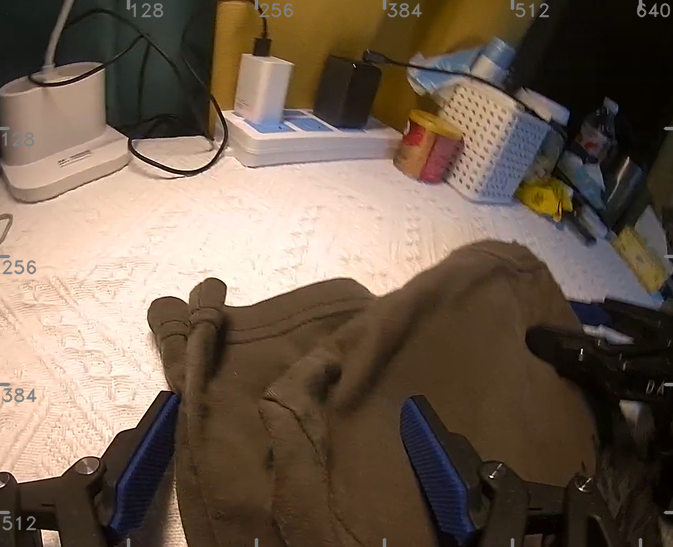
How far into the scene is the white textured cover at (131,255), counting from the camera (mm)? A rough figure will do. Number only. 153
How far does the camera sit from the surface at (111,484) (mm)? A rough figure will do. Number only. 54
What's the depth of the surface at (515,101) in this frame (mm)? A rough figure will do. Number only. 281
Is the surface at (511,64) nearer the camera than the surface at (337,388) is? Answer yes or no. no
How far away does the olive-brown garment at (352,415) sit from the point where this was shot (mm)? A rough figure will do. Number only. 113
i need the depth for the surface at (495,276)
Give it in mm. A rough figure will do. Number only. 186
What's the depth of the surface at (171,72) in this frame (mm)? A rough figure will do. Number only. 231
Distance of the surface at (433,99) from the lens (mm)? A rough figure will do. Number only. 338
